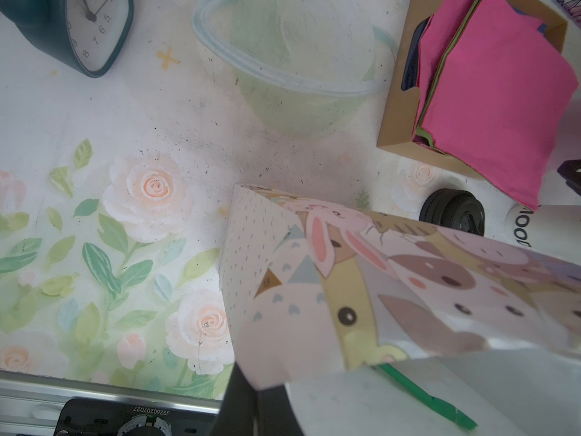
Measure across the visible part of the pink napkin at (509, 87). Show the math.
Real size ≈ 20.3 cm
Edge pixels: (477, 171), (534, 23)
Size in the image = sqrt((534 - 477)^2 + (171 - 23)^2) = 159 px
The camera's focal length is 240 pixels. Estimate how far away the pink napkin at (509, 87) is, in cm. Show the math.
Distance = focal length * real size / size in the image = 240 * 20.3 / 159 = 30.6 cm
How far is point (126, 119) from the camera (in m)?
0.264
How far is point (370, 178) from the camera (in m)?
0.348
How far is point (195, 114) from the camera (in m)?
0.281
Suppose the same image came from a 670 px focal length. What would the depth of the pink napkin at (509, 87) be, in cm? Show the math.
Distance = focal length * real size / size in the image = 670 * 20.3 / 159 = 85.5 cm
